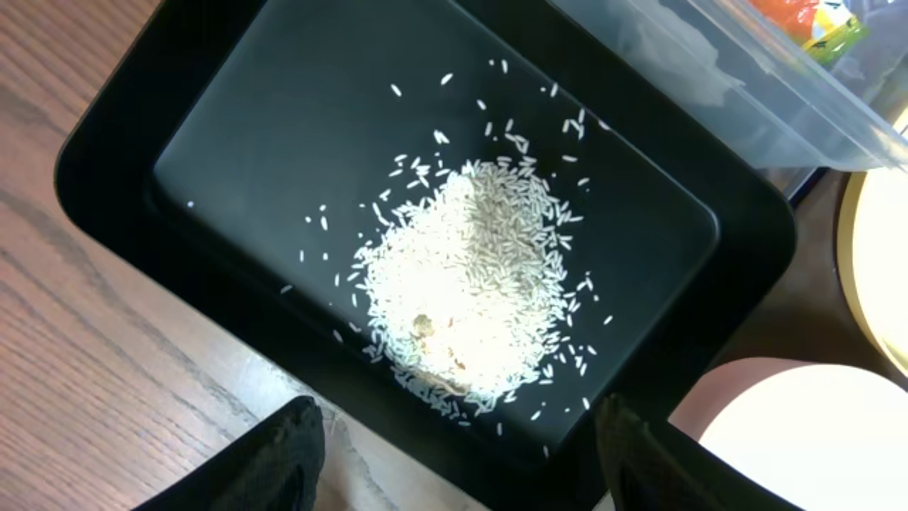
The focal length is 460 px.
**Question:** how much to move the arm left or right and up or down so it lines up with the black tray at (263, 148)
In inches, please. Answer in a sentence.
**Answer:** The lateral and vertical move bringing the gripper in line with the black tray is 3.7in left and 0.8in up.

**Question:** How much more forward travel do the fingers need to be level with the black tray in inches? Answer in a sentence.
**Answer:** The axial distance from the jaws to the black tray is 5.9in.

